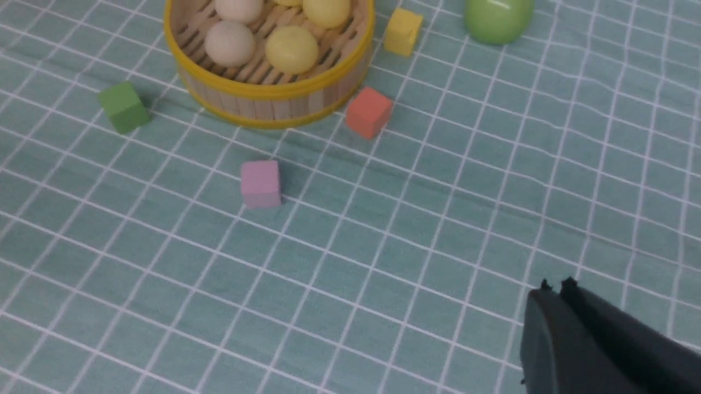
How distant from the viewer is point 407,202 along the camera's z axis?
0.509 metres

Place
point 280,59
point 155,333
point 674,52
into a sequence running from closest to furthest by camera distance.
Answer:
1. point 155,333
2. point 280,59
3. point 674,52

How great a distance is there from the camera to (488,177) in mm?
521

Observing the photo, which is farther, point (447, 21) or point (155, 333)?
point (447, 21)

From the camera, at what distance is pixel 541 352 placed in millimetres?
93

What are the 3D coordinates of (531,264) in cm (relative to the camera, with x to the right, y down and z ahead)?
(16.2, 5.6, 47.3)

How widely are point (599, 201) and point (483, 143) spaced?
0.130 meters

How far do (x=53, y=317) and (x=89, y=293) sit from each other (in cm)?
3.4

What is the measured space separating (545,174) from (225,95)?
33.6cm

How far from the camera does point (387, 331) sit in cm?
44.8

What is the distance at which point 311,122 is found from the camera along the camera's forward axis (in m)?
0.544

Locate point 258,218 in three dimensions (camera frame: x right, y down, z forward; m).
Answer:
(-0.103, 0.013, 0.500)

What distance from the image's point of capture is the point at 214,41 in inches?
19.91

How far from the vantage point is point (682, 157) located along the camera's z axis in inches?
20.60

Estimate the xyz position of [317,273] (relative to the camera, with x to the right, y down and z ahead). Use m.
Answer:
(-0.042, 0.065, 0.477)

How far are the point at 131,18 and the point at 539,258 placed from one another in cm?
55.2

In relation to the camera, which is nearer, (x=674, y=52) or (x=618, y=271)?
(x=618, y=271)

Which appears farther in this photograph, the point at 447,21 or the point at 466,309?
the point at 447,21

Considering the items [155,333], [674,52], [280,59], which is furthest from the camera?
[674,52]

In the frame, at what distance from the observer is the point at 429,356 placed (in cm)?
43.6

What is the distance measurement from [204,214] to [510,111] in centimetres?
35.0

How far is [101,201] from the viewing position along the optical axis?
1.630 ft

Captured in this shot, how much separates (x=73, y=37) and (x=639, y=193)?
66.3 cm
